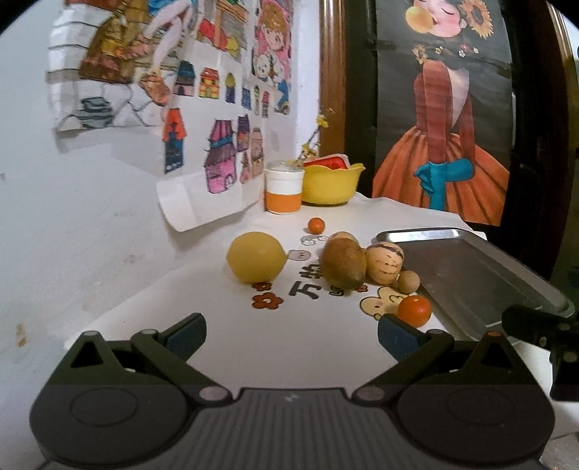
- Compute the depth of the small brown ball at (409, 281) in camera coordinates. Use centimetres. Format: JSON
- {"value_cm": 27.6}
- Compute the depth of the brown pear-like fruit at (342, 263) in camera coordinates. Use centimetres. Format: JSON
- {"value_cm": 26.7}
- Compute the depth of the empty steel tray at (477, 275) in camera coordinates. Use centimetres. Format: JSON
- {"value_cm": 31.4}
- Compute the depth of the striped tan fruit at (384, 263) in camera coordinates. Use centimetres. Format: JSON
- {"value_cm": 28.0}
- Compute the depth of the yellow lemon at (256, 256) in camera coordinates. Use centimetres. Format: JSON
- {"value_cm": 27.6}
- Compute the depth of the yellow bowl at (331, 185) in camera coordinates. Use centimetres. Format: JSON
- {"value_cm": 60.4}
